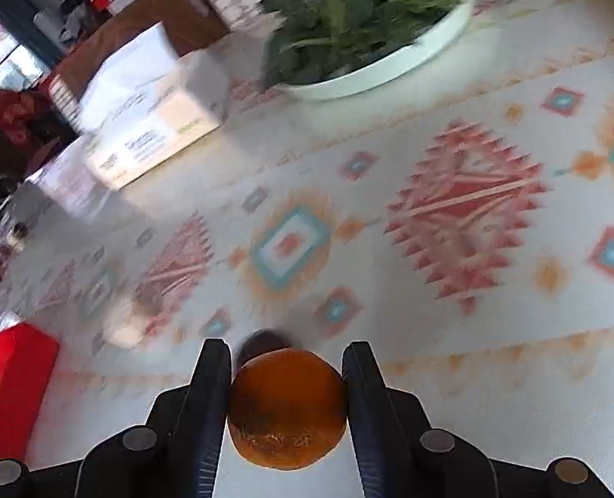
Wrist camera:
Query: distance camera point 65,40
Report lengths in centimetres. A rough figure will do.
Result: Close to 256cm.
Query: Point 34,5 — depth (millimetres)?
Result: That's 5425mm.
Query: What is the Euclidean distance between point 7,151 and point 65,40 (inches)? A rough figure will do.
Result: Around 45in, point to point.
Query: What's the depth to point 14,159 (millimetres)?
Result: I'd say 3105mm.
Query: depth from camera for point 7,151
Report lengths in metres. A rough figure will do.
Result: I'd estimate 3.06m.
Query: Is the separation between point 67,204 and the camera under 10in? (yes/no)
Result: No
